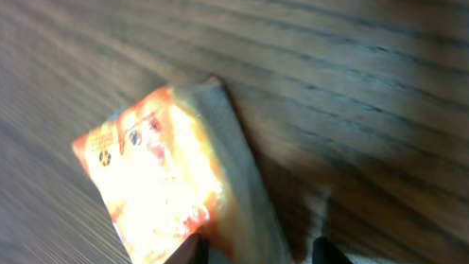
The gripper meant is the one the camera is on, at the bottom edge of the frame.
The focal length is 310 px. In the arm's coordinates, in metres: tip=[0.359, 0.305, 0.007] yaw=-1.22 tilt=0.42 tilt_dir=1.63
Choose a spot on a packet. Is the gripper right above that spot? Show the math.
Packet: at (166, 159)
Spot straight below the gripper: (267, 251)
Gap right in the picture ≈ -0.028 m
Gap up in the picture ≈ 0.029 m
Picture right, in the arm's axes = (cos(yaw), sin(yaw)) = (cos(-1.22), sin(-1.22)) = (0.344, -0.939)
Picture up, in the arm's axes = (-sin(yaw), cos(yaw)) = (0.939, 0.344)
Move = gap right × picture right + gap up × picture up = -0.028 × (0.344, -0.939) + 0.029 × (0.939, 0.344) = (0.018, 0.036) m
New position = tip + move = (0.359, 0.305) + (0.018, 0.036) = (0.377, 0.341) m
Length of the move = √(0.018² + 0.036²) = 0.040 m
Lined up (within 0.02 m)? 0.040 ≥ 0.02, so no
